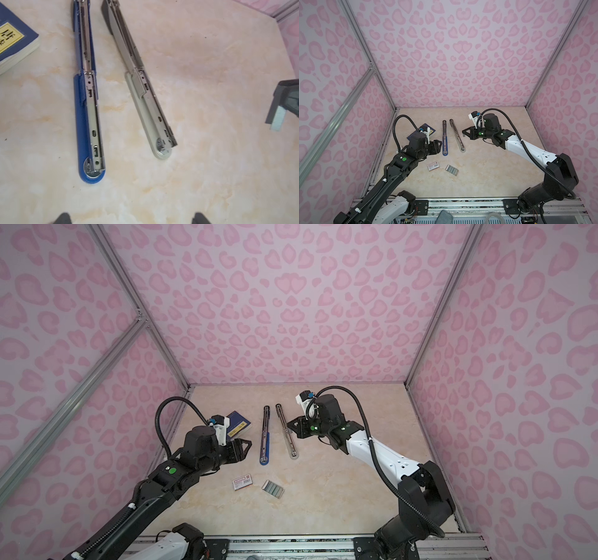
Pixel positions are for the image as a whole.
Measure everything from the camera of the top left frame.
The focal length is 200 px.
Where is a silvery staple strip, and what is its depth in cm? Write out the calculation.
Pixel: (277, 117)
Edges: (274, 130), (282, 107)
Span in pixels = sqrt((282 - 274)**2 + (130 - 107)**2) = 24 px
Physical span ~ 2.1 cm
Distance from the camera = focal length * physical span / span in pixels = 200 * 2.1 / 24 = 17.5 cm
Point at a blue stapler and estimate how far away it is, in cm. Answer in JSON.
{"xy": [89, 87], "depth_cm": 29.0}
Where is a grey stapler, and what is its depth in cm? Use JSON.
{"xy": [139, 77], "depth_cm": 33.6}
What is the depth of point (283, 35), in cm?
73.9
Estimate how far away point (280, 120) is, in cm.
17.7
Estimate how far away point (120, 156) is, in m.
0.308
